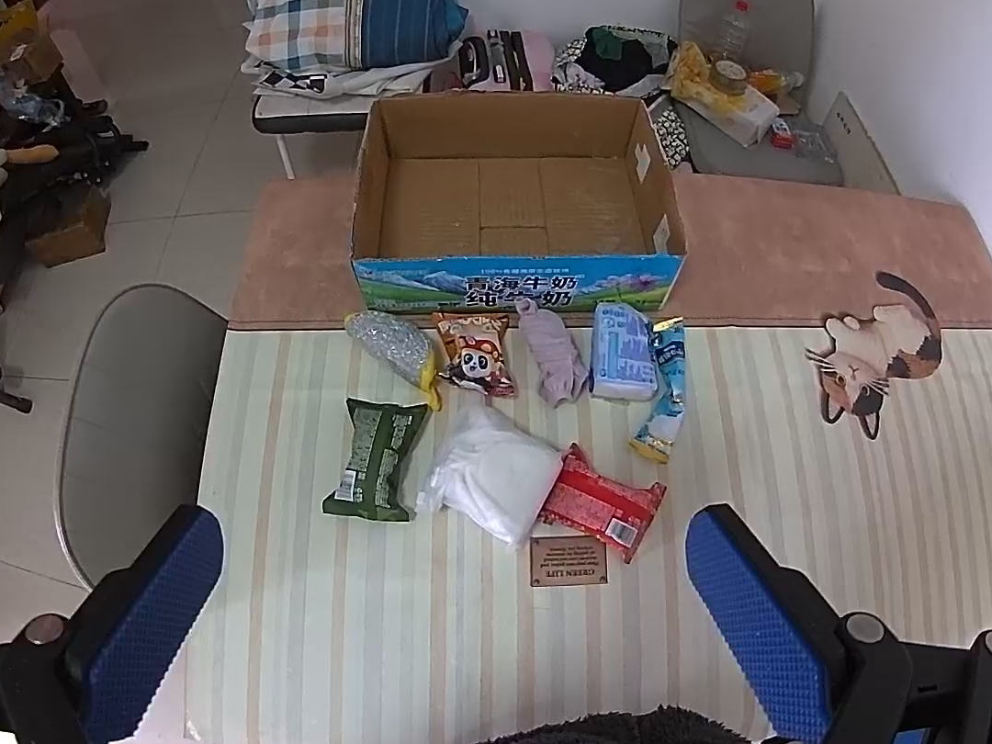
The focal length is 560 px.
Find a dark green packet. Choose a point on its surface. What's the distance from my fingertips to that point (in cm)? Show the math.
Where the fingertips would meet: at (455, 488), depth ≈ 13.1 cm
Dark green packet: at (385, 433), depth ≈ 55.2 cm
Forward = object depth − fingertip depth = 55.2 − 13.1 = 42.1 cm
Right of the fingertips ≈ -7.0 cm
Down from the fingertips ≈ 5.6 cm
Distance = √(forward² + right² + down²) = √(42.1² + (-7.0)² + 5.6²) = 43.0 cm
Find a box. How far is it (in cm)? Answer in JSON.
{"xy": [487, 200], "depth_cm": 72.0}
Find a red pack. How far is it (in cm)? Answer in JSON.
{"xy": [584, 499], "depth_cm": 51.8}
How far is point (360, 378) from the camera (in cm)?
61.6
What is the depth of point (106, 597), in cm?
7.6
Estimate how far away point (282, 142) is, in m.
1.425
